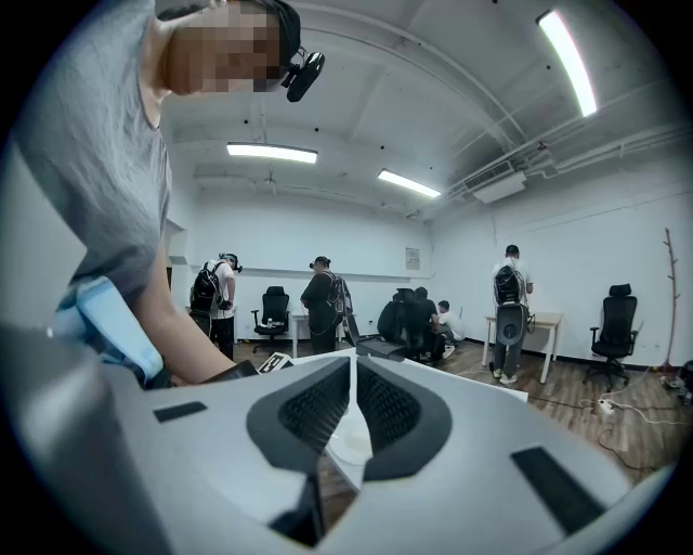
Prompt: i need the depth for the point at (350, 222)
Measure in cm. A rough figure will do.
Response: 344 centimetres

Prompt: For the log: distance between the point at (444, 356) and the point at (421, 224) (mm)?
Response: 3261 millimetres

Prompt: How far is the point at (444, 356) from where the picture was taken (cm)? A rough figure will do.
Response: 229 centimetres

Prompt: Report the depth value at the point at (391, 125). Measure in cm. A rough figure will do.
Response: 176 centimetres

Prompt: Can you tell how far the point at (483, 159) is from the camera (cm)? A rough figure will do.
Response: 202 centimetres

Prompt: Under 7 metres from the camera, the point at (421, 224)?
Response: yes

